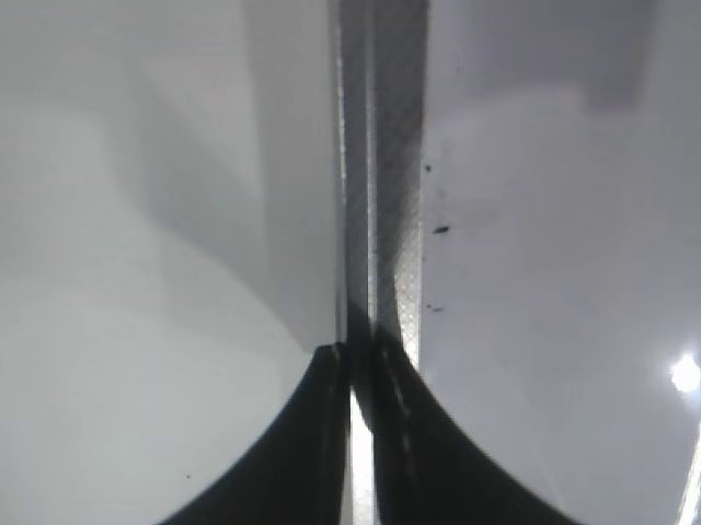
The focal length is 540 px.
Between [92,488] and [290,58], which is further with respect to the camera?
[92,488]

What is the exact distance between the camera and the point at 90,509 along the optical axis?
0.162 meters

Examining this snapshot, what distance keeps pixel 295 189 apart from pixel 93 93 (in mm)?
47

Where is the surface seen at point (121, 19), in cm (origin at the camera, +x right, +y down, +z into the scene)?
(-4.7, -4.6, 11.1)

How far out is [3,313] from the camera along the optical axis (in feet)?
0.439

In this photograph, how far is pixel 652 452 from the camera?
6.14 inches

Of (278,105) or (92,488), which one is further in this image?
(92,488)

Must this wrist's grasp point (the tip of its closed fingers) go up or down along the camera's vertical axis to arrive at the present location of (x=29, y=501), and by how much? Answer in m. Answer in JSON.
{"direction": "down", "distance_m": 0.040}

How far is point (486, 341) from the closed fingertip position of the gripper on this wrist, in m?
0.036

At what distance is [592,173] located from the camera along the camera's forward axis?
0.119 meters

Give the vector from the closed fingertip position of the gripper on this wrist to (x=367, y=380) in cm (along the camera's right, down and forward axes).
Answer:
(0.1, -0.5, 0.2)

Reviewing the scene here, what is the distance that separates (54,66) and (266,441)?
0.089m

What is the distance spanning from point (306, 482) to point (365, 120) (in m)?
0.068

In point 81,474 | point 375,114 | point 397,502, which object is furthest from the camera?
point 81,474

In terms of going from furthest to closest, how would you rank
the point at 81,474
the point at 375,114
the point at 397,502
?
the point at 81,474 → the point at 375,114 → the point at 397,502

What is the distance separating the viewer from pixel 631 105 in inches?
4.48

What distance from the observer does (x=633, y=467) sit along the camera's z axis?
0.158 metres

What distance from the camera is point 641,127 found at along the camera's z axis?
11.6cm

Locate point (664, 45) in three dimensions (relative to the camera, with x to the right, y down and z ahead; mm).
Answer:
(63, -40, 110)

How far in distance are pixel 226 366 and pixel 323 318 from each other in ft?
0.100

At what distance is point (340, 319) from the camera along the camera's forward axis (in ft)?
0.457

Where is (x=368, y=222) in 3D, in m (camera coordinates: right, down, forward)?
(0.004, -0.005, 0.115)

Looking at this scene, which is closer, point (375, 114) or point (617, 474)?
point (375, 114)

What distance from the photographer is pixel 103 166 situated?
0.399 feet

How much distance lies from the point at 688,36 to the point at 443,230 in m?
0.063

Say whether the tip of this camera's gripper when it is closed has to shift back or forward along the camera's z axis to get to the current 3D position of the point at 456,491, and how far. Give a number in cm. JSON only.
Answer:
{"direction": "back", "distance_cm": 5.2}

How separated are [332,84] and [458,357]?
0.236ft
